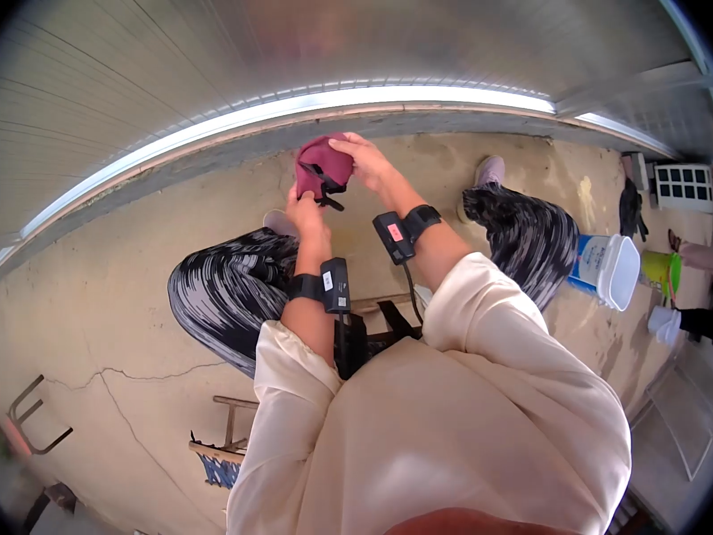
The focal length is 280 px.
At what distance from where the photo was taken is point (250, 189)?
698mm

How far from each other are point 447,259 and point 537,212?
21.5 centimetres

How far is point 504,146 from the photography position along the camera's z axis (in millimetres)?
757

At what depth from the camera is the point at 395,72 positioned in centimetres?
65.9

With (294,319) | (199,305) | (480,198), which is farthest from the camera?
(480,198)

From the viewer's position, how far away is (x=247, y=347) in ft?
1.157

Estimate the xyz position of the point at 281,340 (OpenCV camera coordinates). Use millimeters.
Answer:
(-91, 88, 318)

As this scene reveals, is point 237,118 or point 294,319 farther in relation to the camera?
point 237,118

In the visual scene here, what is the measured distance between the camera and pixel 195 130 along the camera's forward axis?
0.437 m

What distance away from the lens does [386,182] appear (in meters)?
0.398

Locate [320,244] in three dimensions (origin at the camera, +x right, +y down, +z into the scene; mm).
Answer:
(-52, -33, 399)

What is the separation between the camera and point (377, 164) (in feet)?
1.320

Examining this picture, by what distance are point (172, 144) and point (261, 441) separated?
1.824 ft

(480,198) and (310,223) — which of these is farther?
(480,198)

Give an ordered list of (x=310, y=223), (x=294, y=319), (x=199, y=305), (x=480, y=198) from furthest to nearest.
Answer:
(x=480, y=198) → (x=310, y=223) → (x=294, y=319) → (x=199, y=305)

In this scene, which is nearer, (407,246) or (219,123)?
(407,246)

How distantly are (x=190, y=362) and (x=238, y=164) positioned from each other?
644 mm

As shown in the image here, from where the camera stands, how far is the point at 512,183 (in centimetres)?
77.8

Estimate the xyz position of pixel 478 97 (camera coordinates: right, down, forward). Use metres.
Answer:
(0.278, -0.384, 0.490)

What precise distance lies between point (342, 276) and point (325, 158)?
0.734 ft

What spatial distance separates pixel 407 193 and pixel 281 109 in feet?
1.001

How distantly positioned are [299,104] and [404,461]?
565mm

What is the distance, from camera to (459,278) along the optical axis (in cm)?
31.4
